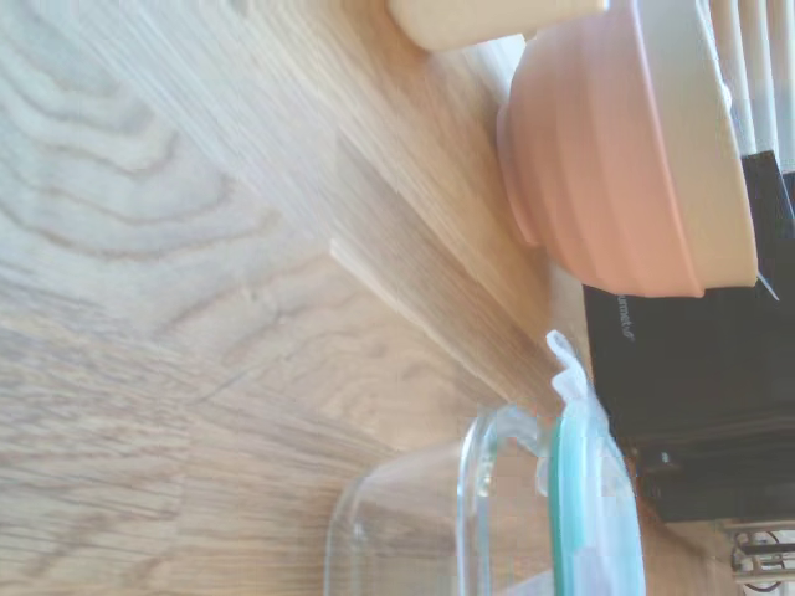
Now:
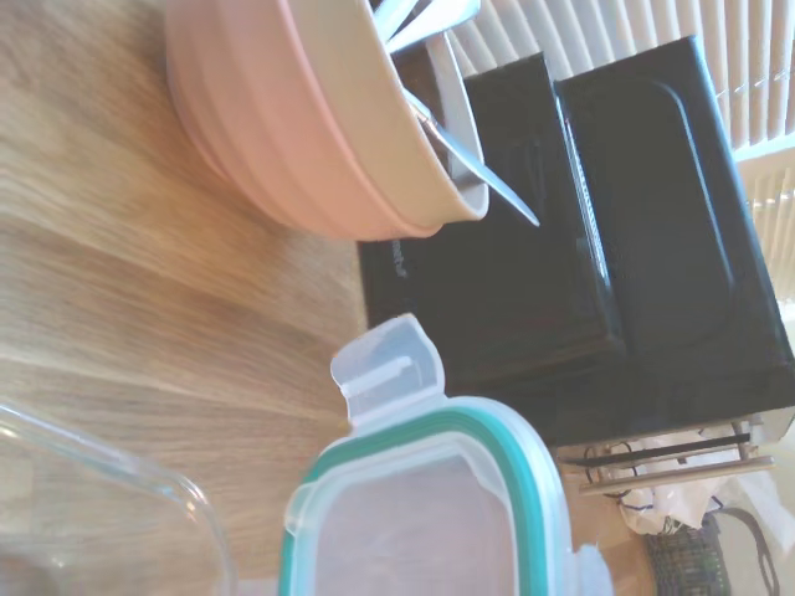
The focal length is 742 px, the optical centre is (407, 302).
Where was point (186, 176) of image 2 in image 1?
[506, 230]
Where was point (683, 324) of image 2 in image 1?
out of view
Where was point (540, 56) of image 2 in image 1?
[771, 153]
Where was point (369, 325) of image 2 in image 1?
[594, 379]
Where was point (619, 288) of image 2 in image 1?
out of view
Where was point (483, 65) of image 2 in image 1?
hidden
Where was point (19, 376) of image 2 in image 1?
[449, 364]
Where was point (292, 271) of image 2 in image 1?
[555, 319]
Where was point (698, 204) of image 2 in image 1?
out of view
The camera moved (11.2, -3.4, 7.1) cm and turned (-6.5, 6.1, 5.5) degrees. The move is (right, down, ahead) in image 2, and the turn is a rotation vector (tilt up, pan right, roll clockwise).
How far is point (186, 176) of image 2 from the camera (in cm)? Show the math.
Same point in image 1: (506, 230)
Lens distortion: small
Corrected for the turn = (506, 230) rotated by (6.5, -6.1, -5.5) degrees = (416, 139)
Parallax in x = 416 - 186 = 230 px
Pixels from centre = 416 - 407 = 9 px
Depth = (focal length × move right - pixels from centre × move ahead) / parallax = (742 × 11.2 - 9 × 7.1) / 230 = (8310.4 - 63.9) / 230 = 8246.5 / 230 = 35.9 cm
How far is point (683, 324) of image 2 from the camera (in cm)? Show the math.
Same point in image 1: out of view, so can't triangulate
Depth by eye ≈ 53.3 cm
